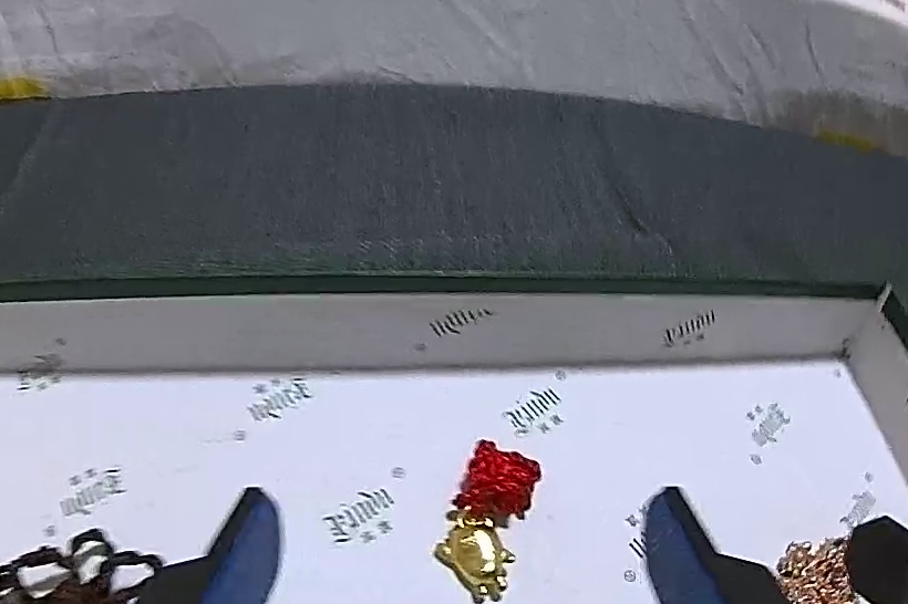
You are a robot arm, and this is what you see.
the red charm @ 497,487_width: 0.02m
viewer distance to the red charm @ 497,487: 0.16m
